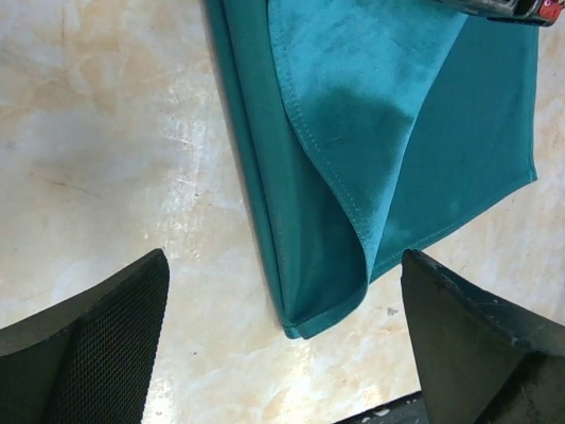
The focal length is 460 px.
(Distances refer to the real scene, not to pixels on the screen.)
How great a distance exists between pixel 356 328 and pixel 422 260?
17.9 cm

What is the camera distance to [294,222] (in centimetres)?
23.3

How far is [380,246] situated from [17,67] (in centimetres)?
20.9

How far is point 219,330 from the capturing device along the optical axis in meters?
0.236

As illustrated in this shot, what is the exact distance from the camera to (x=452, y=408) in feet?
0.343

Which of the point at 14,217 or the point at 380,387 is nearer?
the point at 14,217

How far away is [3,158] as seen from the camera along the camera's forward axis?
160 mm

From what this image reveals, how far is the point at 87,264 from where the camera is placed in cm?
18.8

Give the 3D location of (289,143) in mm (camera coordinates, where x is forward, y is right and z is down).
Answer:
(221, 4, -33)

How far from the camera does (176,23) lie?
0.179 metres

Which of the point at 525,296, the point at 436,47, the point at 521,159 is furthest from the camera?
the point at 525,296

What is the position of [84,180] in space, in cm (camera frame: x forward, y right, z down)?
(17.7, -7.7, -1.2)

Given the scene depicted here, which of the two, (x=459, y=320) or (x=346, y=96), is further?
(x=346, y=96)

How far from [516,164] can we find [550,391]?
1.041 ft

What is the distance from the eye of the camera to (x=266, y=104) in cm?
20.7

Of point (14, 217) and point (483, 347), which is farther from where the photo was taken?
point (14, 217)

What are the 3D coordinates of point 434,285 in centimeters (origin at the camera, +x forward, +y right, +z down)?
(11.6, 3.8, 1.9)

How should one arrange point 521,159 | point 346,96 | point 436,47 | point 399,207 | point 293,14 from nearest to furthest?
point 293,14
point 346,96
point 436,47
point 399,207
point 521,159

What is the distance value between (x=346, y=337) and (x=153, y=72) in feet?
0.656

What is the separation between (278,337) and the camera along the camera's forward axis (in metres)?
0.261

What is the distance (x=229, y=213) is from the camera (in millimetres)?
219

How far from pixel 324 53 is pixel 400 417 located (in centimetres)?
28.4
